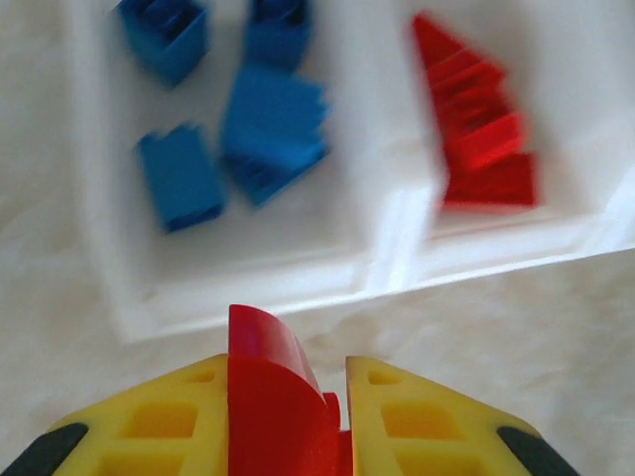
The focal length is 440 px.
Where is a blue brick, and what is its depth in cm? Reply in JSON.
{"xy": [278, 26], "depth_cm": 21.6}
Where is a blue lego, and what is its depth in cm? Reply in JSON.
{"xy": [163, 18], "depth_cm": 20.6}
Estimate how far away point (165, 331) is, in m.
0.189
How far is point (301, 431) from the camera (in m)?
0.072
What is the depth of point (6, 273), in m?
0.212
